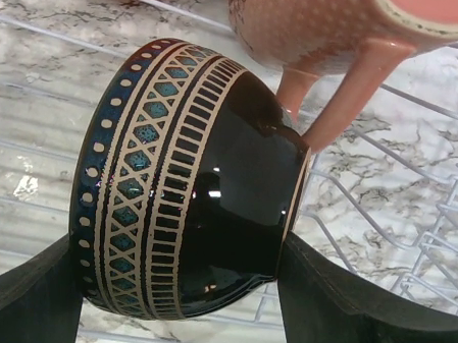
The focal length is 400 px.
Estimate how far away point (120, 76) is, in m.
0.119
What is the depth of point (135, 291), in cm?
12.1
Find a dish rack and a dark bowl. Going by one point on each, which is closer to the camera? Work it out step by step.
Dish rack: at (445, 249), depth ~ 31.4 cm
Dark bowl: at (191, 173), depth ~ 11.0 cm
Depths: 11.0 < 31.4
Closer to the camera: dark bowl
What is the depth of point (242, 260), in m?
0.122
